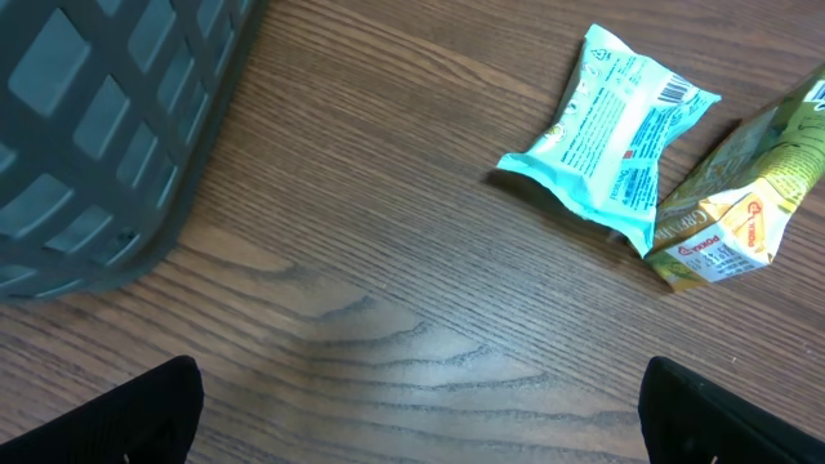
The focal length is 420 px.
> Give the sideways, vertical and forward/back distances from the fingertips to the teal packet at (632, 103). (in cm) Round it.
Right 12 cm, up 4 cm, forward 17 cm.
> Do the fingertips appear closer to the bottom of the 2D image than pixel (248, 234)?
Yes.
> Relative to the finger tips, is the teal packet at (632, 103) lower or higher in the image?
Higher.
